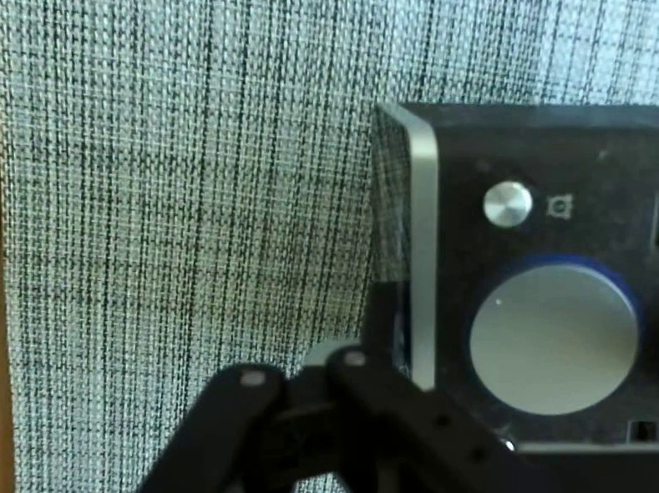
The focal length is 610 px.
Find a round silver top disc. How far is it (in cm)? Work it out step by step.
Pixel: (555, 338)
Endpoints: (497, 397), (612, 282)
Size in the image = √((612 - 497)² + (397 - 282)²) = 163 px
Actual size ≈ 3.8 cm
Depth = focal length × actual size / size in the image = 610 × 3.8 / 163 = 14.2 cm
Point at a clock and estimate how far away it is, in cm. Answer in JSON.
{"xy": [578, 149], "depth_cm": 13.3}
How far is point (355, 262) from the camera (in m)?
0.21
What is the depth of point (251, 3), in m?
0.18
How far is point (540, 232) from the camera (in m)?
0.14
